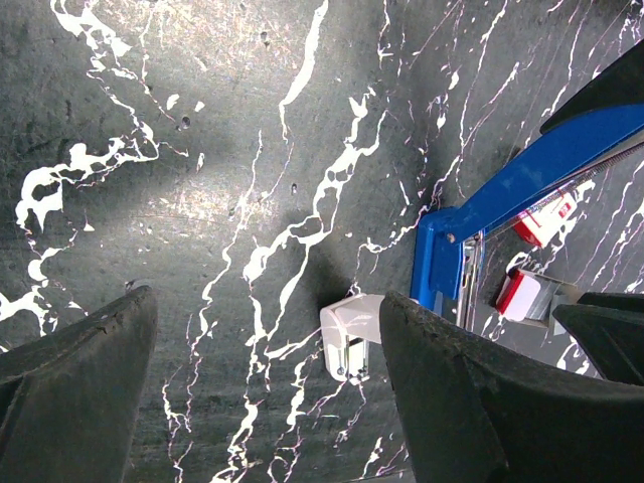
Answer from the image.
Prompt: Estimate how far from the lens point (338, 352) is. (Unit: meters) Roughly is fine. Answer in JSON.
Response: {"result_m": 0.27}

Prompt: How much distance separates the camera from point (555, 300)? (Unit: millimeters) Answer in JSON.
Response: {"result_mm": 381}

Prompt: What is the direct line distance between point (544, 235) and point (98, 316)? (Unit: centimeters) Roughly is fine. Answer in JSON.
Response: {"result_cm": 30}

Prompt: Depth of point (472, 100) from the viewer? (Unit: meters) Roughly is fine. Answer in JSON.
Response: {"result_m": 0.26}

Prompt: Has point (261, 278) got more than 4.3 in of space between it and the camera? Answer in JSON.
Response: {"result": true}

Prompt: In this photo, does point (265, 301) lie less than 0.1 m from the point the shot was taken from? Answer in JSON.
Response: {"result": false}

